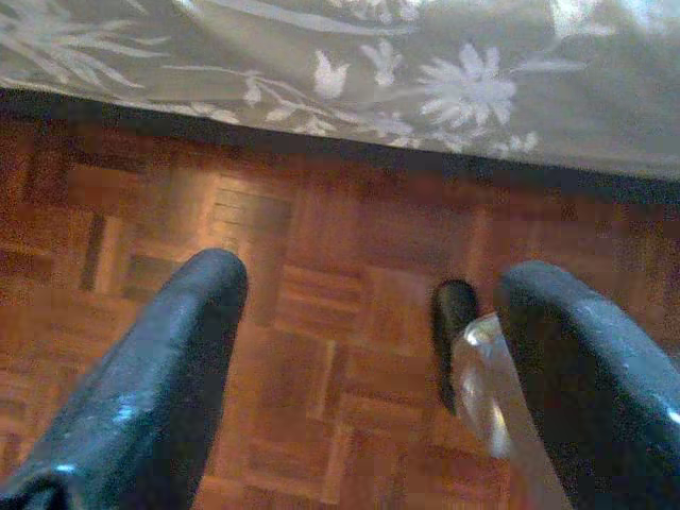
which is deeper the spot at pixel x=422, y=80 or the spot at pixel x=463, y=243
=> the spot at pixel x=463, y=243
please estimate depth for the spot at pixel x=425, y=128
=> around 0.415 metres
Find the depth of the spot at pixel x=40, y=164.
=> around 0.692 metres
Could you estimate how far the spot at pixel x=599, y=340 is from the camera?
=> around 0.067 metres
